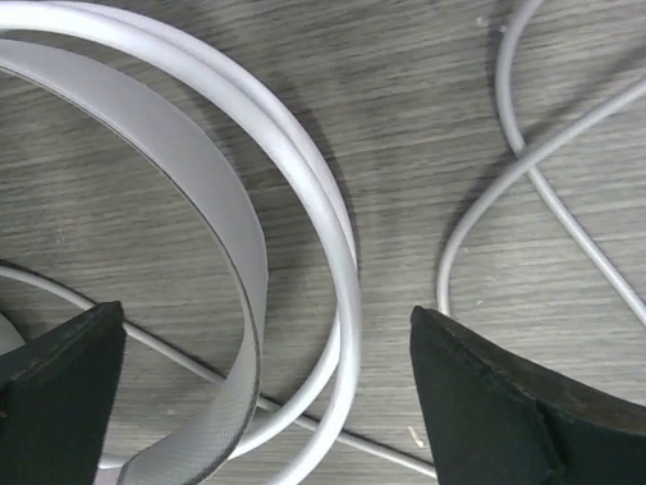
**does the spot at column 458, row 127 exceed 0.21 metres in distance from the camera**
no

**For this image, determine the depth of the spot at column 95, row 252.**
19.8 centimetres

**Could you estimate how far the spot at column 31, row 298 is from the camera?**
21.3 centimetres

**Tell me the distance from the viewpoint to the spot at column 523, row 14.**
14.0 centimetres

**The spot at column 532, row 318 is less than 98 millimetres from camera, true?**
no

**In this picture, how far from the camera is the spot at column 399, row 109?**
15.9 centimetres

